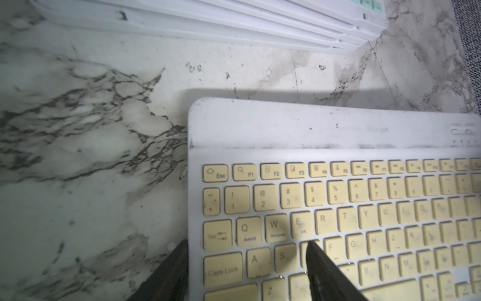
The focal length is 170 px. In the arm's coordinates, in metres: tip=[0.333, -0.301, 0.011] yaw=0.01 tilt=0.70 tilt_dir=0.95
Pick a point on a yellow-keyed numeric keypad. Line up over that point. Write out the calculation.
Yellow-keyed numeric keypad: pixel (338, 208)
Where the gripper would land: (244, 247)
Offset right in the image ≈ 0.052 m
Offset up in the image ≈ 0.019 m
Image right, in the arm's axes = (cos(yaw), sin(yaw)) = (cos(0.01), sin(0.01)) = (1.000, 0.010)
Image up, in the arm's axes = (-sin(yaw), cos(yaw)) = (-0.010, 1.000)
Move = offset right × image right + offset up × image up = 0.052 × (1.000, 0.010) + 0.019 × (-0.010, 1.000) = (0.052, 0.020) m
Goal = tip + move = (0.333, -0.301) + (0.052, 0.020) = (0.385, -0.281) m
Distance to move = √(0.052² + 0.020²) = 0.056 m
Lined up to begin with (within 0.02 m)? 0.056 ≥ 0.02, so no
